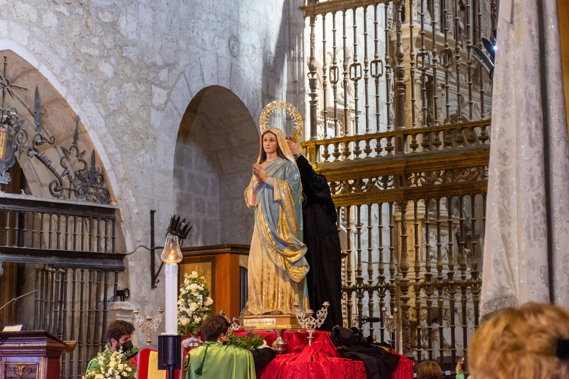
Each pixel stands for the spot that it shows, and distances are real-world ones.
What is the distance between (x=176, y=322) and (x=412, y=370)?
3.99m

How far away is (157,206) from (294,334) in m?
3.10

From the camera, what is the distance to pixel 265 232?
6.40 m

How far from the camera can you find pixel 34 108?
23.7ft

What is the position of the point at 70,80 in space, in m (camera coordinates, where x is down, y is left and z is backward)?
(-1.13, 2.22, -7.65)

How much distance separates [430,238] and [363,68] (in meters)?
3.14

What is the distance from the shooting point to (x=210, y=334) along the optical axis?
4.92 metres

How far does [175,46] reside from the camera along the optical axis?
29.4 ft

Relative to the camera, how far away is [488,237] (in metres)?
2.33

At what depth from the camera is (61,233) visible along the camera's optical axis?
8.23 m

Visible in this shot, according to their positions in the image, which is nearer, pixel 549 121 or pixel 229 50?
pixel 549 121

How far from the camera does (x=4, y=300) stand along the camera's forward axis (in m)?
8.20

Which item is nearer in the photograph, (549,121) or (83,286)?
(549,121)

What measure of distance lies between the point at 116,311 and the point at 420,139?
432cm

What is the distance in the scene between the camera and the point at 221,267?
804 cm

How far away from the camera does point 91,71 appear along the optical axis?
7.90m

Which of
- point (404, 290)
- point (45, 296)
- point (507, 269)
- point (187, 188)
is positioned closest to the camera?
point (507, 269)

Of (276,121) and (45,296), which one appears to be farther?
(276,121)

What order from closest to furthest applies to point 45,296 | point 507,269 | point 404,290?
point 507,269 → point 45,296 → point 404,290

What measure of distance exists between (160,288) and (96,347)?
1047mm

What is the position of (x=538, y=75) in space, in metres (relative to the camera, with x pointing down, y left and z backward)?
(-0.35, -0.79, -2.29)

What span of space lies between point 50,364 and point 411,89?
5.50m

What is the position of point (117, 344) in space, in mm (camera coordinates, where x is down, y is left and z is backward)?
(1072, 1152, -5094)
